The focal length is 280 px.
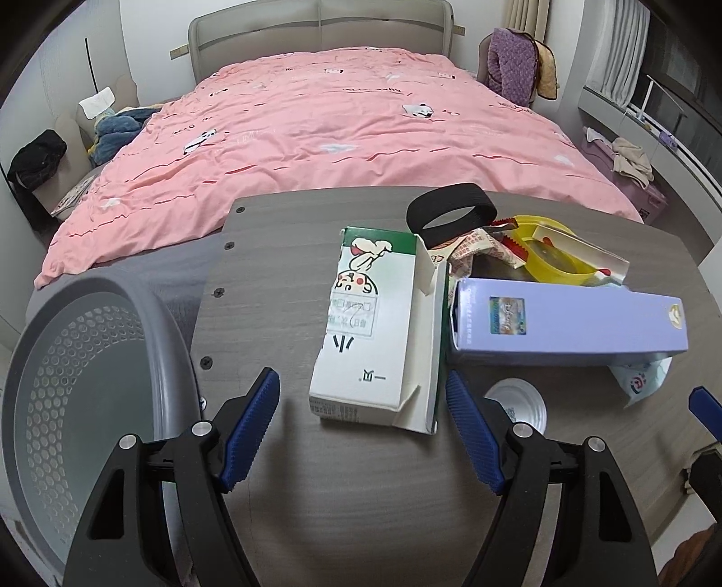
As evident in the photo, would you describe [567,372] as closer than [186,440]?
No

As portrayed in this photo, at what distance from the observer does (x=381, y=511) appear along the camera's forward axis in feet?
0.334

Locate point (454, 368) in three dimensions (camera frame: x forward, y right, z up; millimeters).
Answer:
(138, 48, -31)

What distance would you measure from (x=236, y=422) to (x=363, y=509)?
73 mm

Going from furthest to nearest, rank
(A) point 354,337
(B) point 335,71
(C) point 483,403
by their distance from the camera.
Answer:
(B) point 335,71 → (A) point 354,337 → (C) point 483,403

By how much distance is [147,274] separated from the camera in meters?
0.343

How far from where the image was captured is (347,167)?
1.316 ft

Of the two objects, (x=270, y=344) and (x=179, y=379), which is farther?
(x=270, y=344)

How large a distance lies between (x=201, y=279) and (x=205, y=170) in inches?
10.05

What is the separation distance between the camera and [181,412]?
0.345 feet

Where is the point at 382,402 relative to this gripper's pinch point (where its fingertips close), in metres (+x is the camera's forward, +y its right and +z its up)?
(-0.029, 0.008, -0.001)

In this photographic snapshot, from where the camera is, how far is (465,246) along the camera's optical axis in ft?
0.458

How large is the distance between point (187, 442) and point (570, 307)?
5.99 inches

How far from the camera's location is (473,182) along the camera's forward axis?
1.275 ft

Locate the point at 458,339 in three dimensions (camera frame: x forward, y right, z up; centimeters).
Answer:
(10.4, 3.7, -1.2)

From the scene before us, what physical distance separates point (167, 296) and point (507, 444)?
0.419 metres

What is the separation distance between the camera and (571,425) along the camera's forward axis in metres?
0.119

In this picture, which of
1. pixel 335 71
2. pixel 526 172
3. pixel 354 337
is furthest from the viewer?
pixel 335 71

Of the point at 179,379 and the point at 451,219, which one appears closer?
the point at 179,379

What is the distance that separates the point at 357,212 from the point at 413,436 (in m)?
0.159

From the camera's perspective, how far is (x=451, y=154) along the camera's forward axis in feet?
1.324

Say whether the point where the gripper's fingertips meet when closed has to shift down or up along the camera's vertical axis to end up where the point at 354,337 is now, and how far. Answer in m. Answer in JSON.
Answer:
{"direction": "up", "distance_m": 0.023}

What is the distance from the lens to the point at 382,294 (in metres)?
0.117

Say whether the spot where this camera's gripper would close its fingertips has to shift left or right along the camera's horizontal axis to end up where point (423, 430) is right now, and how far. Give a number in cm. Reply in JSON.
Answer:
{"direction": "right", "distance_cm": 2.5}

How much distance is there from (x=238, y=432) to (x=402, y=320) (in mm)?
75

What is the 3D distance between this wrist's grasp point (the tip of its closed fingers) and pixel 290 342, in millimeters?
44

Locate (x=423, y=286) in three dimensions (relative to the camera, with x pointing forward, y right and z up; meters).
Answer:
(0.119, 0.027, 0.010)
